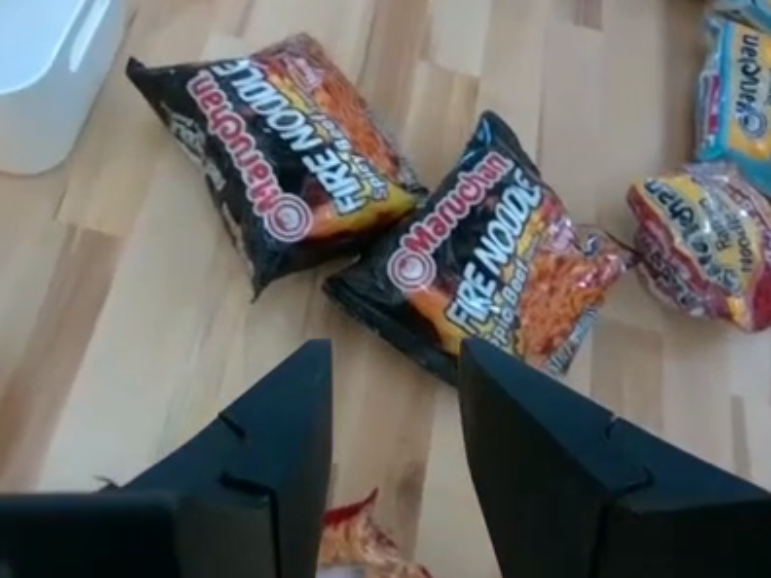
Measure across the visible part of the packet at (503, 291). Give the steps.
Real size: about 10.4 cm
Endpoints: (418, 211), (571, 355)
Apparent size = sqrt((571 - 418)^2 + (355 - 211)^2) = 210 px
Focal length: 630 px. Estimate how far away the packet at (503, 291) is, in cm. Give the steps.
Distance = focal length * real size / apparent size = 630 * 10.4 / 210 = 31.2 cm
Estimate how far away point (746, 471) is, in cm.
35.3
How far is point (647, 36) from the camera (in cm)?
48.3
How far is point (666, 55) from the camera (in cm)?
47.9
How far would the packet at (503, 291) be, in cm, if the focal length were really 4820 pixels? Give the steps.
Distance = focal length * real size / apparent size = 4820 * 10.4 / 210 = 238.7 cm
